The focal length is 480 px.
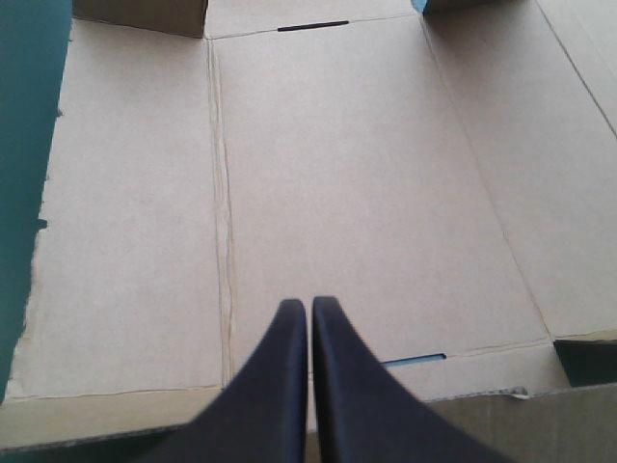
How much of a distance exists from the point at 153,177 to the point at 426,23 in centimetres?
26.7

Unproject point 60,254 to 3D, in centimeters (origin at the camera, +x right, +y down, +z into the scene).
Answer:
(-15.2, 2.9, 29.9)

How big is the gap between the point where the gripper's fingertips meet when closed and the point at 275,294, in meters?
0.168

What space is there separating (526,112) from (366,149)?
0.128 meters

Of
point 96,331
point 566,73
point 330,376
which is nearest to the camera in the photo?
point 330,376

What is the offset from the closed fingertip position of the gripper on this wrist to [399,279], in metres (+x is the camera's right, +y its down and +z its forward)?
(0.056, 0.012, 0.171)

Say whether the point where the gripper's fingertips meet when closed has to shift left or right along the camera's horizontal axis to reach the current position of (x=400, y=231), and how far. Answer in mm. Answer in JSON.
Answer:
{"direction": "right", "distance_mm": 61}

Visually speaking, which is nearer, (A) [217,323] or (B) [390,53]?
(A) [217,323]

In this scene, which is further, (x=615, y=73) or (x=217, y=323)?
(x=615, y=73)

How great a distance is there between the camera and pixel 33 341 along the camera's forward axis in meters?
0.271

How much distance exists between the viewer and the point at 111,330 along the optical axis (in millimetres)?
275

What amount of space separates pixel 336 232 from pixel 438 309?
0.077m

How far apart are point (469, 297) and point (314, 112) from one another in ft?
0.572

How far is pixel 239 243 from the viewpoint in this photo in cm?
30.4

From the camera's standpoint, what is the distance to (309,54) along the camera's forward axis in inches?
15.69

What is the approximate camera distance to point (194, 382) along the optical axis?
0.852 feet

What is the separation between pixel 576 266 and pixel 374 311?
129 mm

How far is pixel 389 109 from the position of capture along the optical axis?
14.39 inches

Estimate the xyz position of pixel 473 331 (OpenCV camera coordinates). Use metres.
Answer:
(0.097, 0.071, 0.274)

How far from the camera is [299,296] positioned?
285mm

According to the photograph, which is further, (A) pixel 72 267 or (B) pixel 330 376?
(A) pixel 72 267

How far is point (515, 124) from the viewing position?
357 mm

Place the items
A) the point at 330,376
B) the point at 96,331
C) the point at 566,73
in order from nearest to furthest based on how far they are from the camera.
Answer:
the point at 330,376, the point at 96,331, the point at 566,73

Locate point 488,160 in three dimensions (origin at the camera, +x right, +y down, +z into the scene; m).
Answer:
(0.130, -0.033, 0.339)

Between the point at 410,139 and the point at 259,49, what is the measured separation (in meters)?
0.151

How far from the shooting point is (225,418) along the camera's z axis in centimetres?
7.0

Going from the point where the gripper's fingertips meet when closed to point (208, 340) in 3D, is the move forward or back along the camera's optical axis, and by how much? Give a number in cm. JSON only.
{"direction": "forward", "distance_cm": 15.2}
